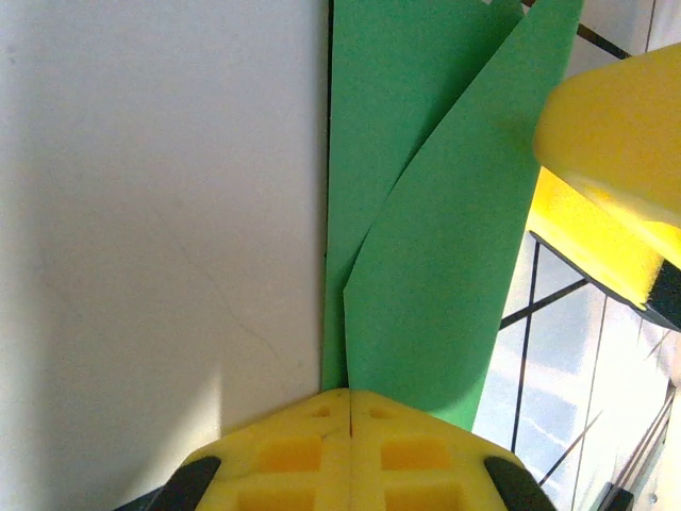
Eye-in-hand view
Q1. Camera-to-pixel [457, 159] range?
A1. Around 9.4 centimeters.

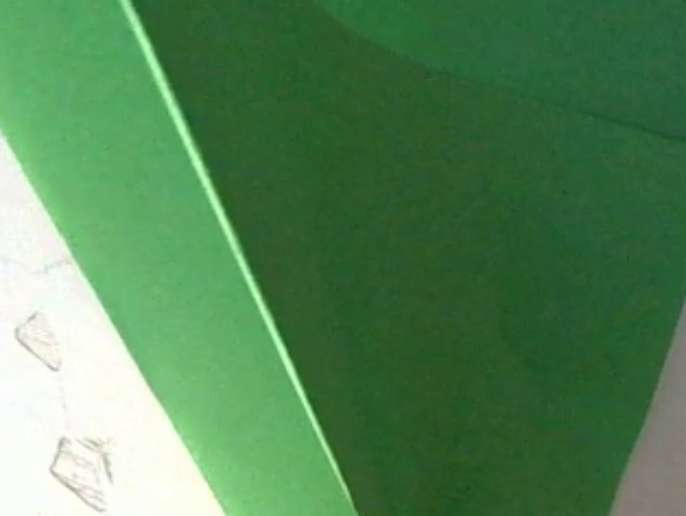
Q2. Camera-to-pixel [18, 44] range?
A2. Around 10.6 centimeters.

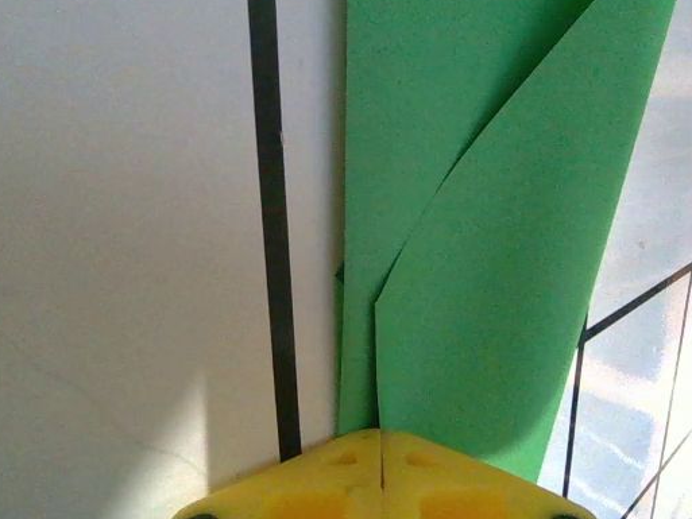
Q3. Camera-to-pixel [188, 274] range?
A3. Around 6.5 centimeters.

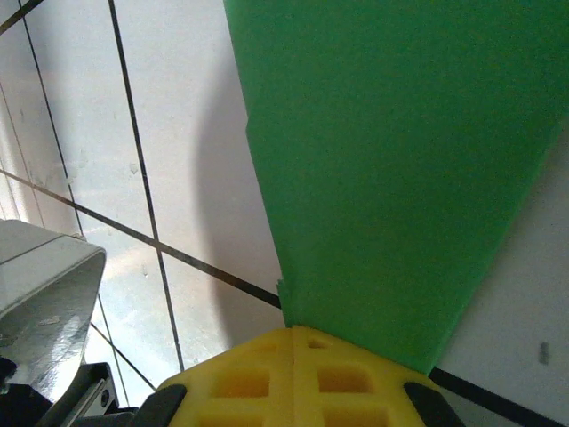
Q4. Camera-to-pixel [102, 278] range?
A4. Around 20.7 centimeters.

